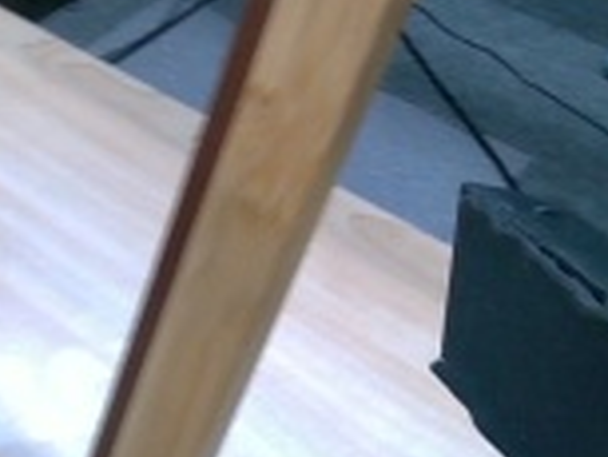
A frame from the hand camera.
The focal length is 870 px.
Operator: Would the spot at (x=538, y=117) be farther from the viewpoint than the spot at (x=335, y=220)?
Robot: yes
Operator: Need the closer of the spot at (x=272, y=307) and the spot at (x=339, y=228) to the camera.
Robot: spot at (x=272, y=307)
Operator: What is the depth value of the spot at (x=574, y=41)? In inches, please. Just the number.
Robot: 65.1
